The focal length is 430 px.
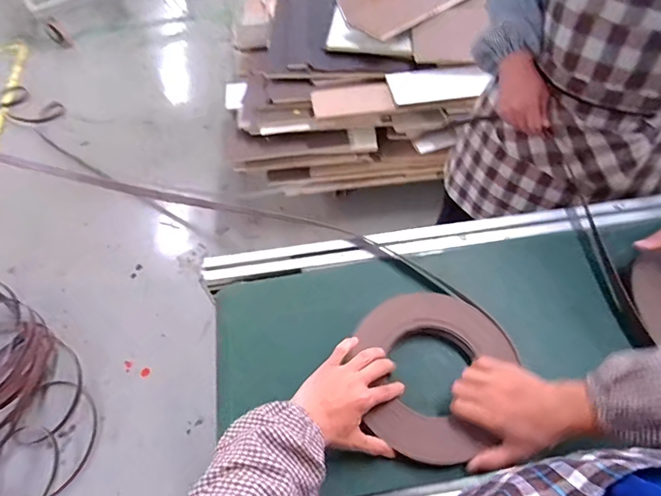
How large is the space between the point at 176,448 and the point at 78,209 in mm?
1228

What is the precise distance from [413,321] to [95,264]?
65.77 inches

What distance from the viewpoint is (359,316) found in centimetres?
63.0

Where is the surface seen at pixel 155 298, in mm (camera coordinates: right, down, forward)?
(-691, 199, 1703)

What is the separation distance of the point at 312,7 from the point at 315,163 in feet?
2.171

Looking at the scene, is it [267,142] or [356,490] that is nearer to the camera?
[356,490]

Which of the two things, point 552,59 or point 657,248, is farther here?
point 552,59

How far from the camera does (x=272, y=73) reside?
63.91 inches

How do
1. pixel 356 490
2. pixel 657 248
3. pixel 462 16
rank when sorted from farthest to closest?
pixel 462 16 > pixel 657 248 > pixel 356 490

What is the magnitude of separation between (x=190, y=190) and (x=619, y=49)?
5.190 feet

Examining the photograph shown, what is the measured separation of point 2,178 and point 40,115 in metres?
0.387

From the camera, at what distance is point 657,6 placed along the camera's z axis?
2.080 feet

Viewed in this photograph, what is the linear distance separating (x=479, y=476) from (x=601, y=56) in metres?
0.667

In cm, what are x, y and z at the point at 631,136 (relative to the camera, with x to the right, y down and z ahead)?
(54.0, -20.0, 77.5)

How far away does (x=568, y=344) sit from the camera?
0.571 m

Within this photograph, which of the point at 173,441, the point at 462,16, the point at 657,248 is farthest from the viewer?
the point at 462,16

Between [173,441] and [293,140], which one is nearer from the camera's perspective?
[173,441]

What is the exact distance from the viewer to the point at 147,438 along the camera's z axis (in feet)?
4.621

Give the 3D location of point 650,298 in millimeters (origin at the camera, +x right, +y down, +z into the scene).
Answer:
(448, 70, 605)

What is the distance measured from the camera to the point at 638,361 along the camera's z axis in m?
0.426

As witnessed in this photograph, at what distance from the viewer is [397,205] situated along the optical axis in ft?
6.469

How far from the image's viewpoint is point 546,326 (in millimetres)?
590

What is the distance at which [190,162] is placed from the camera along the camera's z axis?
6.566ft
